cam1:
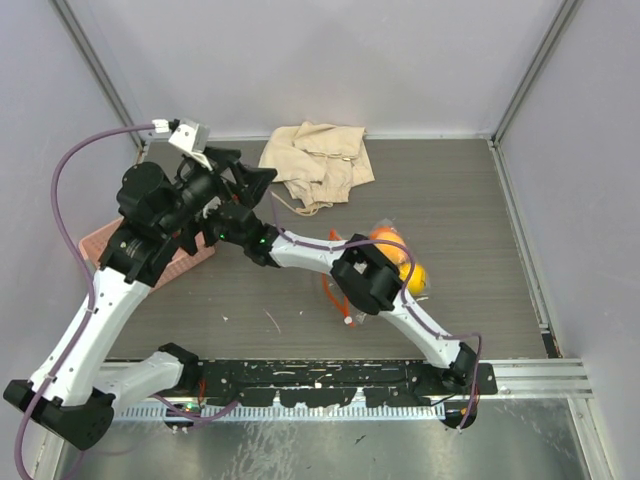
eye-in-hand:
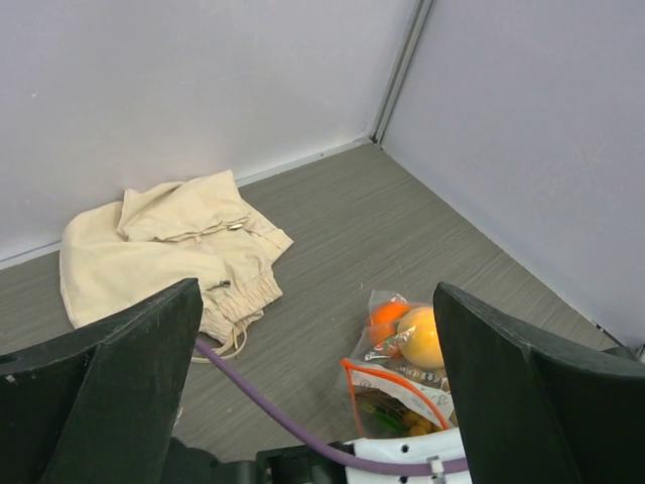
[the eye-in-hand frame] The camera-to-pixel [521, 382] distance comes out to 3.3 inches.
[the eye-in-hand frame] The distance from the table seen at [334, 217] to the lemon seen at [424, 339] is 13.8 inches.
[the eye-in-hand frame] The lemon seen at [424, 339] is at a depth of 19.4 inches.
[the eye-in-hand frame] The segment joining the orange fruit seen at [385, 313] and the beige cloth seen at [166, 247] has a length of 13.1 inches.
